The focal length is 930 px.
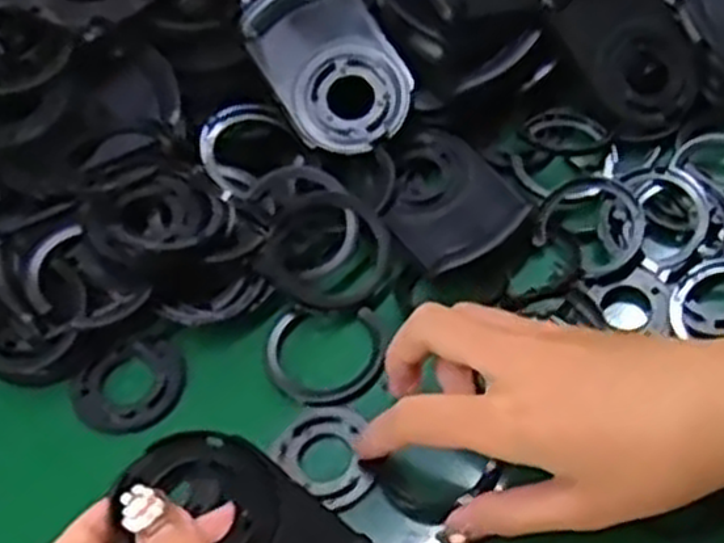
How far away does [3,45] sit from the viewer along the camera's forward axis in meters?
0.47

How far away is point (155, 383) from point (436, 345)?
0.14 m

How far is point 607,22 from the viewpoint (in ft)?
1.49

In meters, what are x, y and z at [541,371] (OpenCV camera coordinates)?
(0.063, 0.035, 0.319)

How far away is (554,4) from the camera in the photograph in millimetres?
454

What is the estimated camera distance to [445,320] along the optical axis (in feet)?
1.14

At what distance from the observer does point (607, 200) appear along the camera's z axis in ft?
1.40

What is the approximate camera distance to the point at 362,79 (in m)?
0.46

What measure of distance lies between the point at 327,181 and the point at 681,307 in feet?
0.54

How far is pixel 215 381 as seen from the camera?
1.411ft

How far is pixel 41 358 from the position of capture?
43.0cm

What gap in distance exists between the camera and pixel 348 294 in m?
0.42

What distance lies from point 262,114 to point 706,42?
0.691 feet

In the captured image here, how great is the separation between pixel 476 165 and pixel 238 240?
11.2 centimetres

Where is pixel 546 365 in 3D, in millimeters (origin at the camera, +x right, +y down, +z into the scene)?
(65, 33, 320)

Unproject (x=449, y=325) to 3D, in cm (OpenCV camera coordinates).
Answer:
(3.4, 2.0, 34.6)
